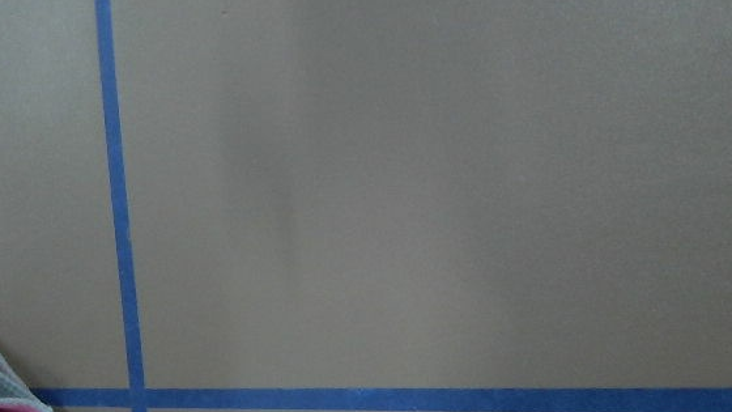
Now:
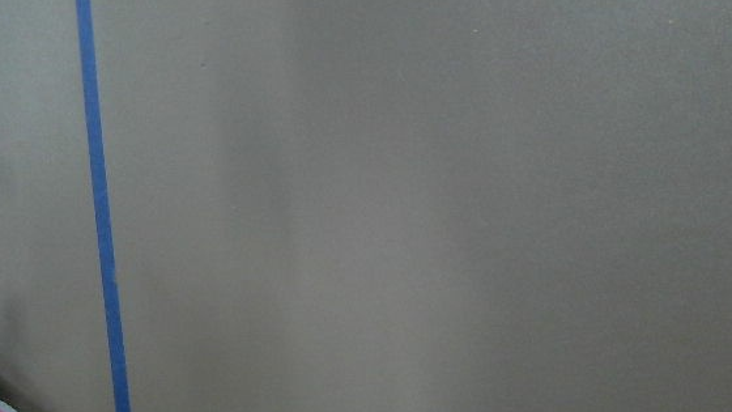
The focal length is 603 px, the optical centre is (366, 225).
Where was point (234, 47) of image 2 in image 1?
[257, 1]
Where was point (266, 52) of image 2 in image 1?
[290, 6]
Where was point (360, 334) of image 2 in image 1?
[384, 296]
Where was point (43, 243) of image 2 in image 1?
[54, 203]
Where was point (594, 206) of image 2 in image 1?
[631, 165]
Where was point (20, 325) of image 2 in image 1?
[29, 286]
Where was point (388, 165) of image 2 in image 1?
[417, 123]
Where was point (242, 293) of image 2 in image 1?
[262, 254]
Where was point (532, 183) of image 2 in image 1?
[567, 142]
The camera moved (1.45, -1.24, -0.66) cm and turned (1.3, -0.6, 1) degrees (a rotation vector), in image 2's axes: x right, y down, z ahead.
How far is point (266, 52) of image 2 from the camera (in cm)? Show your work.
Match in image 1: (290, 6)
Lens distortion: small
Without the rotation = (290, 6) rotated by (-1.3, 0.6, -1) degrees = (293, 23)
Parallax in y = 23 - 52 = -29 px
Pixels from centre = 23 - 225 = -202 px
Depth = (focal length * move down - pixels from centre * move ahead) / parallax = (603 * (-1.24) - (-202) * (-0.66)) / (-29) = (-747.72 - 133.32) / (-29) = -881.04 / (-29) = 30.4 cm
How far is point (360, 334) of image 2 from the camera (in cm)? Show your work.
Match in image 1: (384, 296)
Lens distortion: small
Without the rotation = (384, 296) rotated by (-1.3, 0.6, -1) degrees = (392, 310)
Parallax in x = 392 - 360 = 32 px
Pixels from centre = 392 - 366 = 26 px
Depth = (focal length * move right - pixels from centre * move ahead) / parallax = (603 * 1.45 - 26 * (-0.66)) / 32 = (874.35 - (-17.16)) / 32 = 891.51 / 32 = 27.9 cm
